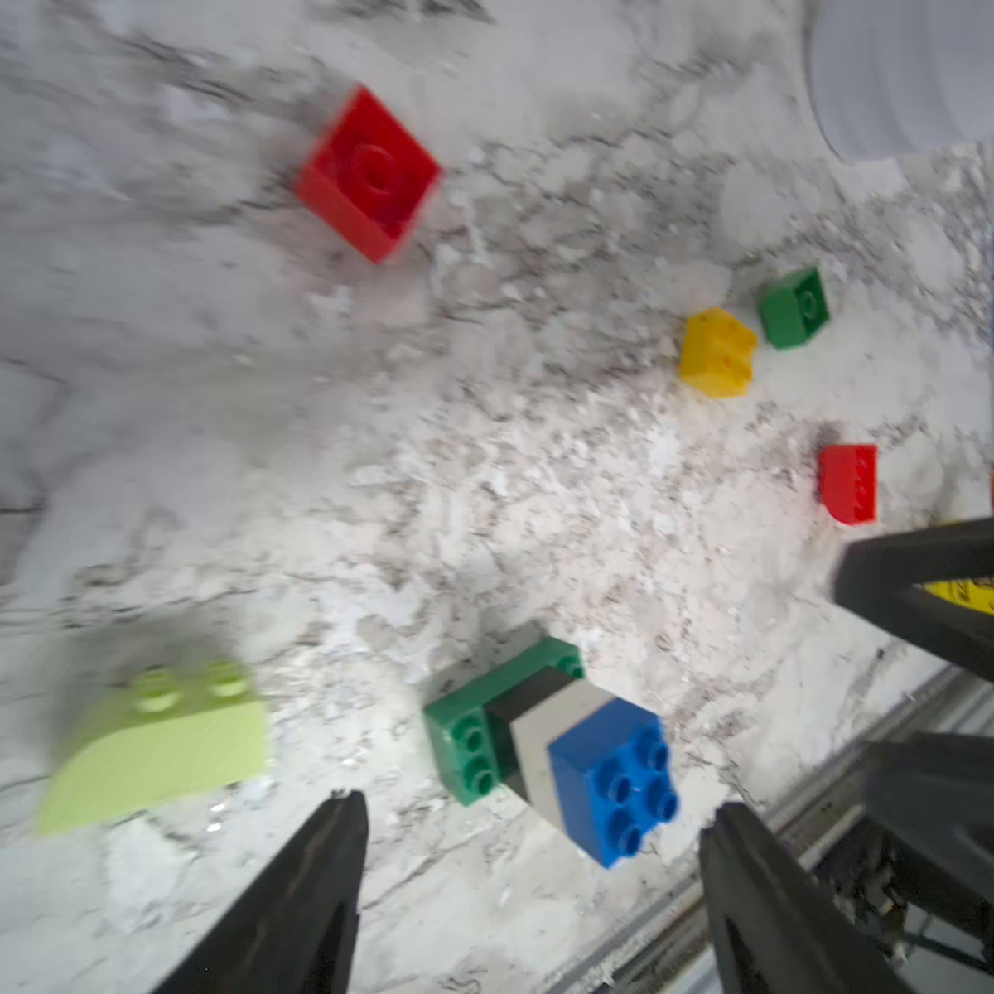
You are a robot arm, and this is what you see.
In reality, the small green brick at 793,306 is 4.1 cm wide.
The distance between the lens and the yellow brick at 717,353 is 26.8 cm.
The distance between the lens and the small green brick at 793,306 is 30.0 cm.
